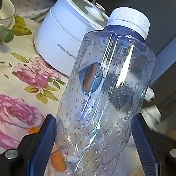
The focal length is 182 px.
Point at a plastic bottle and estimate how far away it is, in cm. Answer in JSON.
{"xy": [101, 115], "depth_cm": 11.3}
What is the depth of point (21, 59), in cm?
43.9
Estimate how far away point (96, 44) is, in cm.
12.6
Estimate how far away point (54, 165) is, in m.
0.108
